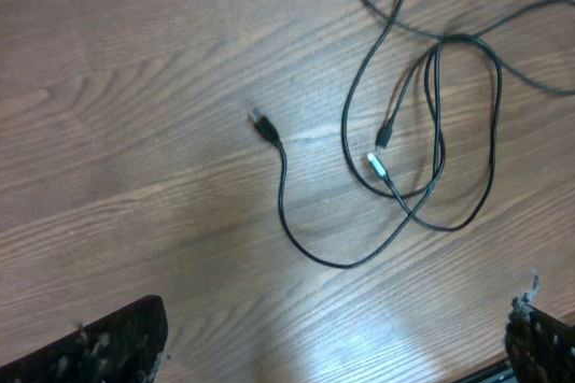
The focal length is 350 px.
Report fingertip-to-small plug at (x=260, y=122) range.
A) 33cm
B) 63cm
A
